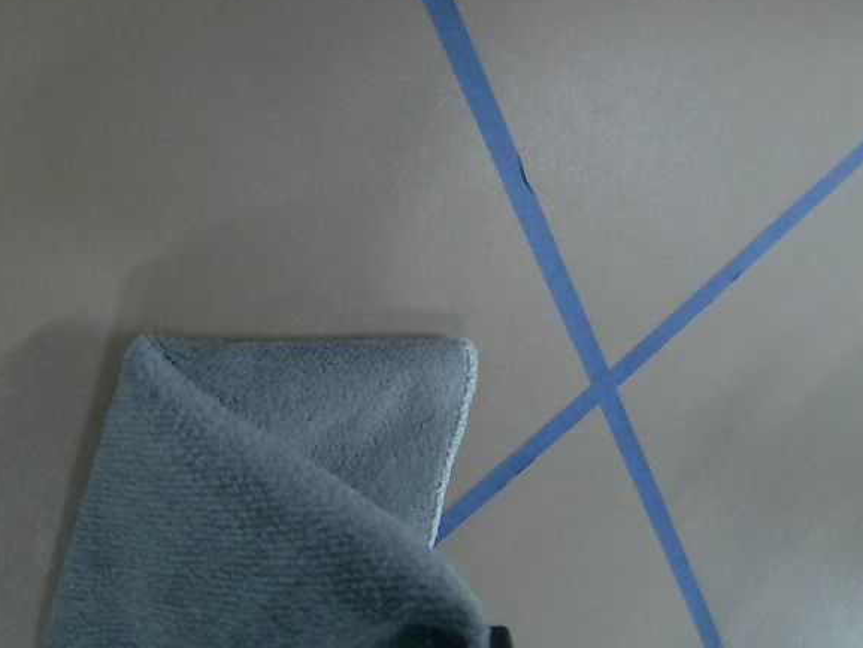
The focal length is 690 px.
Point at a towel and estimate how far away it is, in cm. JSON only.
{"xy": [262, 505], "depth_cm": 18.9}
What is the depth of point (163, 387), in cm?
19.5
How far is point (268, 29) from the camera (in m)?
0.20
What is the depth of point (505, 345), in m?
0.26
